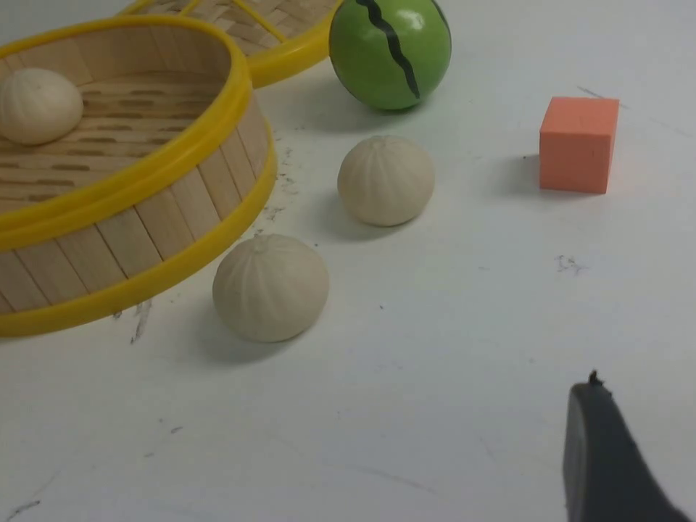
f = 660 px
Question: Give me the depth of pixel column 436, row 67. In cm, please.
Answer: 39.7 cm

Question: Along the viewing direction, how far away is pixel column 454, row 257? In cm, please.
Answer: 31.4 cm

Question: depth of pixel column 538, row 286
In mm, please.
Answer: 286 mm

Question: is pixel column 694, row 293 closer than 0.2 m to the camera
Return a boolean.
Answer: false

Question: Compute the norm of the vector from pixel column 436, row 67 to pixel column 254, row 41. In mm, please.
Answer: 165 mm

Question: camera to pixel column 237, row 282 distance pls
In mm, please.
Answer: 287 mm

